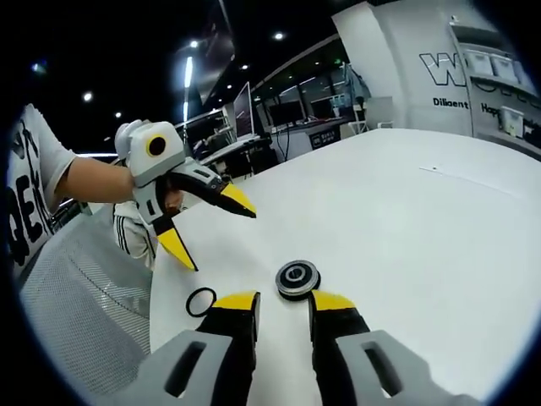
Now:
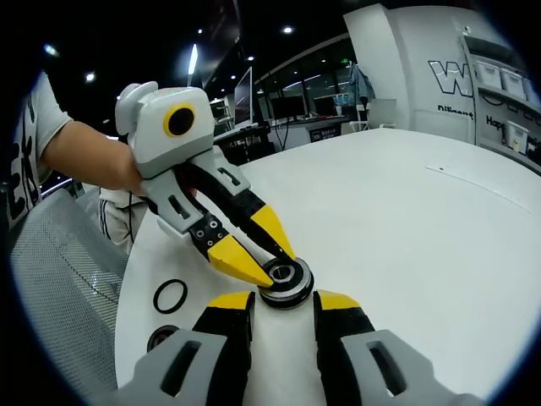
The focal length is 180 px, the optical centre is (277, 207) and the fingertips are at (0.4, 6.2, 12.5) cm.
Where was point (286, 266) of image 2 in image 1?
[298, 268]
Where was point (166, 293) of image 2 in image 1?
[197, 300]
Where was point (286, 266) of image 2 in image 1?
[299, 268]
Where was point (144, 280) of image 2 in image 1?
[173, 291]
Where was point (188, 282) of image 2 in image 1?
[215, 288]
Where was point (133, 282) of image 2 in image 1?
[162, 294]
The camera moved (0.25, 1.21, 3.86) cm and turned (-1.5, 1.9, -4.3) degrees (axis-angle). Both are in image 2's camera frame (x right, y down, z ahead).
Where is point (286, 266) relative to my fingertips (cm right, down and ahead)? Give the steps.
Same point in image 1: (298, 268)
Lens distortion: small
Corrected for the turn = (298, 268) rotated by (1.5, -1.9, 4.3) degrees = (287, 264)
Shift in y = 264 − 266 = -2 px, too small to triangulate
Depth by eye ≈ 13.1 cm
Right of the camera = (x − centre x) × depth ÷ focal length = (286 − 277) × 13.1 ÷ 180 = 0.7 cm
Down from the camera = (y − centre y) × depth ÷ focal length = (266 − 207) × 13.1 ÷ 180 = 4.3 cm
From the fingertips = (right, down, depth) − fingertips = (0.7, 4.3, 13.1) − (0.4, 6.2, 12.5) = (0.3, -1.9, 0.6) cm
If I closed now, would that point be between the fingertips? maybe
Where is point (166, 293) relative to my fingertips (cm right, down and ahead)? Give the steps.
Same point in image 1: (197, 300)
Lens distortion: too large to triangulate
Depth by eye ≈ 14.6 cm
Right of the camera ≈ -11.6 cm
Down from the camera ≈ 9.0 cm
From the fingertips = (right, down, depth) − fingertips = (-11.6, 9.0, 14.6) − (0.4, 6.2, 12.5) = (-12.0, 2.8, 2.1) cm
If I closed now, would that point be between the fingertips? no
